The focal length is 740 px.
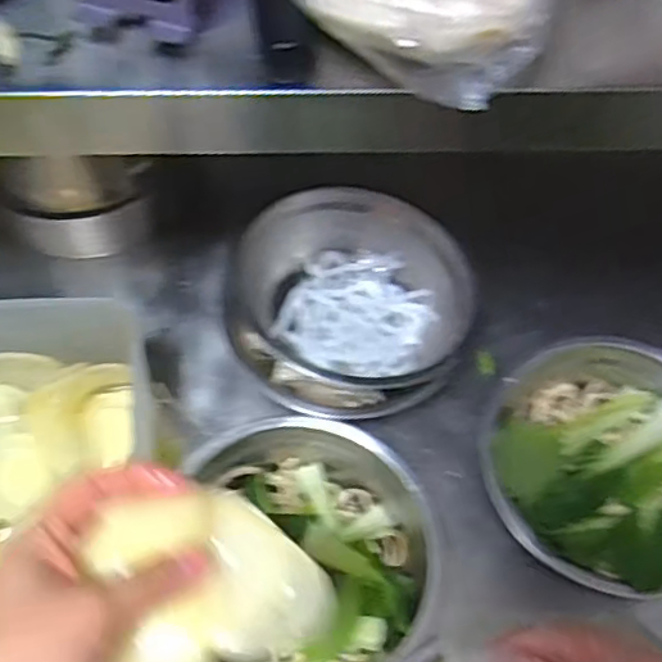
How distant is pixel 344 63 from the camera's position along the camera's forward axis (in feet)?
1.236

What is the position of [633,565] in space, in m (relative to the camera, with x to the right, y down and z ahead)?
(0.207, 0.162, 0.505)

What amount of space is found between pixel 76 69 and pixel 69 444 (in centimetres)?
27.6

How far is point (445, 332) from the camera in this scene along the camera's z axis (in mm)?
600

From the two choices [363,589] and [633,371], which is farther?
[633,371]

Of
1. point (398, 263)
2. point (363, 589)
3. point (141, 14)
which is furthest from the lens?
point (398, 263)

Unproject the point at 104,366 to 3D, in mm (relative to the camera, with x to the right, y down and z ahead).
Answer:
(-168, 27, 543)

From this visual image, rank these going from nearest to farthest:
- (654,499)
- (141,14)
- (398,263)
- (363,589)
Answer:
(141,14), (363,589), (654,499), (398,263)

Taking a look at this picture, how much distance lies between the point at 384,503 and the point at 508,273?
0.265 metres

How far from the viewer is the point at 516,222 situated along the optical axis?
27.03 inches

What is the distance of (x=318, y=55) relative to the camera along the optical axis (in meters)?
0.376

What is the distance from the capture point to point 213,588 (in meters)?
0.315

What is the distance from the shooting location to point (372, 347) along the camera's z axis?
0.592 metres

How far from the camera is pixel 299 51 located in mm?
375

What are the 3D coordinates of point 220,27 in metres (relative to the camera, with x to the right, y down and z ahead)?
(-0.057, -0.153, 0.385)

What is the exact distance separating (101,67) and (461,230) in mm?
391

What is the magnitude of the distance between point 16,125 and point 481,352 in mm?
430

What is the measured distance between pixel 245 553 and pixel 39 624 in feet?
0.312

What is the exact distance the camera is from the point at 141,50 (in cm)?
38.3

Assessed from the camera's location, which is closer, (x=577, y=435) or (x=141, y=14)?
(x=141, y=14)

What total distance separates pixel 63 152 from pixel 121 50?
0.271m

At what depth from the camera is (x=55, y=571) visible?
11.26 inches

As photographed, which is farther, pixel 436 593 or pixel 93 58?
pixel 436 593
